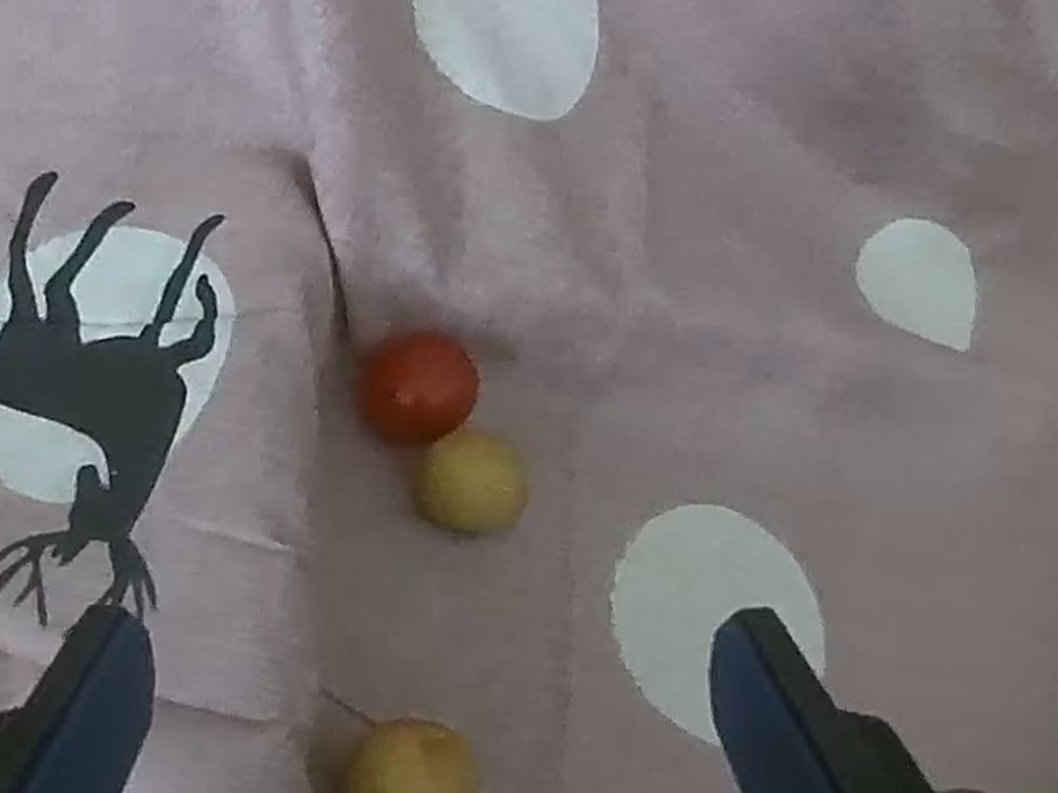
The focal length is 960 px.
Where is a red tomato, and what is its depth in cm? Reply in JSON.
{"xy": [422, 380], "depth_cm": 23.4}
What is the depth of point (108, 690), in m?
0.096
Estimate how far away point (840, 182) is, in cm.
32.3
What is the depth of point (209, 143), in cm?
23.0
